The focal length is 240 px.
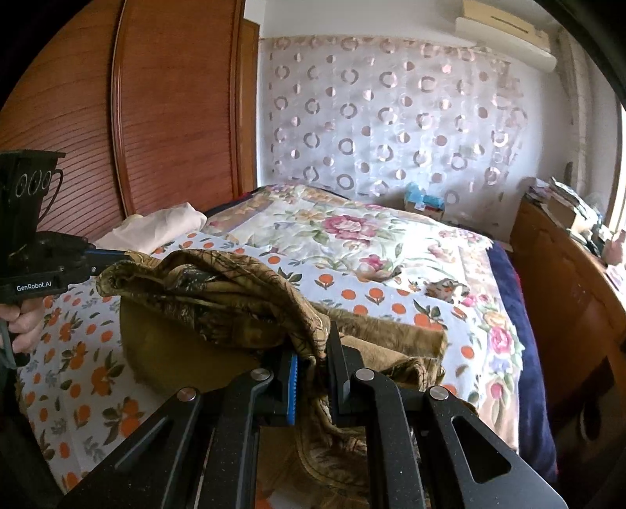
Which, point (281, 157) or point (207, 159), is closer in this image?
point (207, 159)

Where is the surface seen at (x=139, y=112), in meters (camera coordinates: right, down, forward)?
(-0.633, -0.562, 0.578)

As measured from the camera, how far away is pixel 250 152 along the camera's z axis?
2076 millimetres

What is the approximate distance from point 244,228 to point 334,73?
59.25 inches

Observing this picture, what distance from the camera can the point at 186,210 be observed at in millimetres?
437

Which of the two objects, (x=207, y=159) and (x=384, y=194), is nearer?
(x=207, y=159)

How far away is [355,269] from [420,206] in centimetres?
108.9

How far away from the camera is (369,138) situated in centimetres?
169.7

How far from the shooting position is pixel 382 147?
1704 mm

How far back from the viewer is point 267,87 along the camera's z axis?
1.730 m

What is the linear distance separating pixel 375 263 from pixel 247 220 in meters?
0.619

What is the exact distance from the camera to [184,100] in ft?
2.440

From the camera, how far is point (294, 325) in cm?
10.7

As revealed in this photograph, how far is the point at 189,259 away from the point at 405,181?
1958 mm

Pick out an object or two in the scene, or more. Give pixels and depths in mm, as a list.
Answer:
- cloth (235,298): 119 mm

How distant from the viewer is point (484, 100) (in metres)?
1.135

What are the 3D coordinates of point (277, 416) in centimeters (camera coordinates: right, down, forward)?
(-1.1, 4.9, 6.8)

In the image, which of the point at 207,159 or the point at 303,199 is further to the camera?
the point at 303,199
